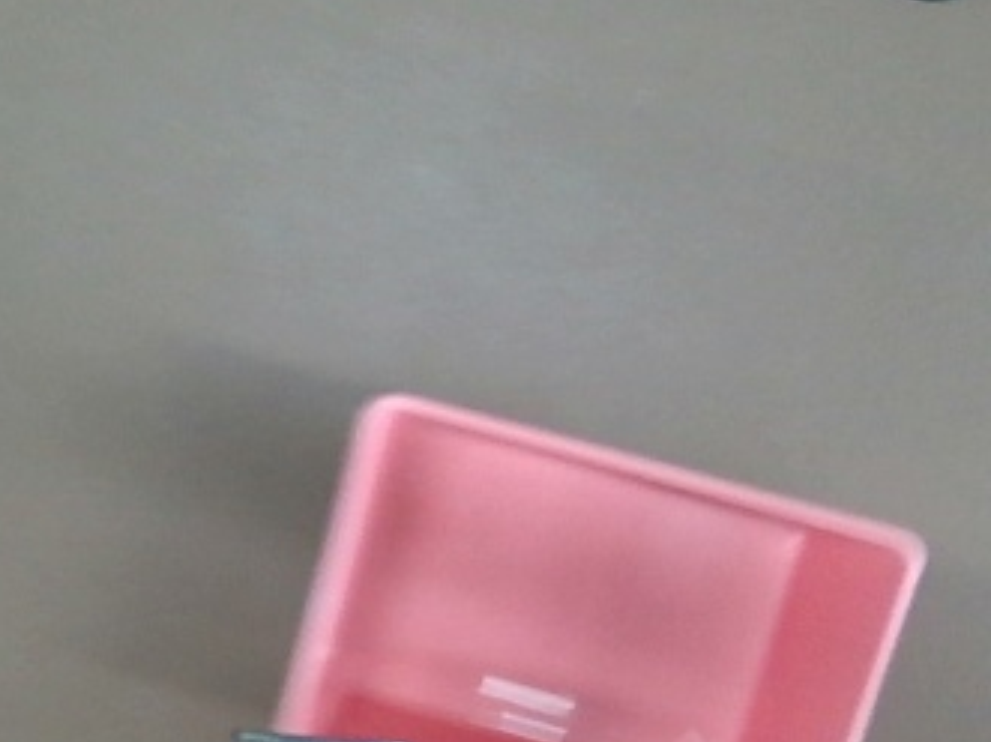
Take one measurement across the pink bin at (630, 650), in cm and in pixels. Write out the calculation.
Real span ≈ 14.4 cm
Edge pixels: (318, 581), (861, 739)
Span in the image = √((861 − 318)² + (739 − 581)²) = 566 px
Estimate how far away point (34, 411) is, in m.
0.369
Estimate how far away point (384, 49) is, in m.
0.347
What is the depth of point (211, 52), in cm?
35.1
